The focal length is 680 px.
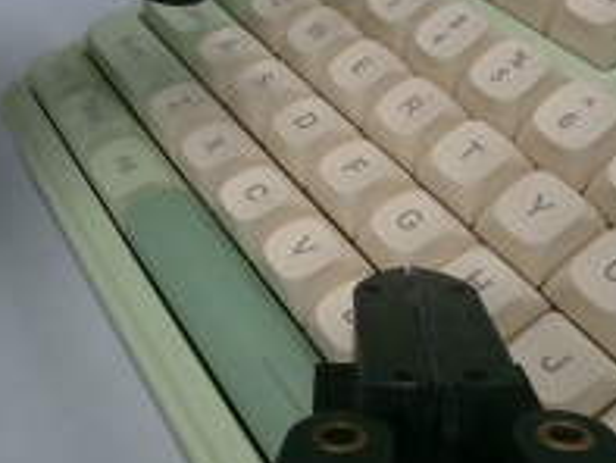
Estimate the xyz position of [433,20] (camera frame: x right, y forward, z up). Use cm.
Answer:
(2.9, 15.6, 4.8)

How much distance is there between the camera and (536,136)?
131mm

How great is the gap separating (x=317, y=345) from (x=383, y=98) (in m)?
0.059

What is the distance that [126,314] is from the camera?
0.143 meters

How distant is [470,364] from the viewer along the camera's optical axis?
0.243 ft

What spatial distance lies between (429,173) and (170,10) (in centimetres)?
9.6

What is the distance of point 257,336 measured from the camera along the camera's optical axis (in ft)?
0.407

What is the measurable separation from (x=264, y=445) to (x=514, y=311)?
0.048 metres

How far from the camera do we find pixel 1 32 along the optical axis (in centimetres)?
26.5

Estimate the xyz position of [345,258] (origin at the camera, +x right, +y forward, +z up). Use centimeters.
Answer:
(0.7, 12.8, -0.5)

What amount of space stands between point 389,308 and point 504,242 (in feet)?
0.147

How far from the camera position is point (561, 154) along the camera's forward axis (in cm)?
12.7

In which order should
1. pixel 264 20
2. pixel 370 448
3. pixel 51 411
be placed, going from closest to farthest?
pixel 370 448
pixel 51 411
pixel 264 20

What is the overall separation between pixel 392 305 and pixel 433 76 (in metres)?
0.080

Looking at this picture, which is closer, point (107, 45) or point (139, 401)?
point (139, 401)

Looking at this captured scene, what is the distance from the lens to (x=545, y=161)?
13.0 cm

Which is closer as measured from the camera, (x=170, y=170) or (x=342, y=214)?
(x=342, y=214)

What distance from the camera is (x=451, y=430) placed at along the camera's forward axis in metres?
0.071

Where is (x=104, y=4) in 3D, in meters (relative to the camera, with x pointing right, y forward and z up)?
(-0.074, 0.262, 0.083)

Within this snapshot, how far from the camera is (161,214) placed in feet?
0.488

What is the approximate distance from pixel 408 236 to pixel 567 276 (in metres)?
0.030

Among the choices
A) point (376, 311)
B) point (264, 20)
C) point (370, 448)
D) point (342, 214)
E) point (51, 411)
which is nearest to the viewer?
point (370, 448)

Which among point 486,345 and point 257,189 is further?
point 257,189
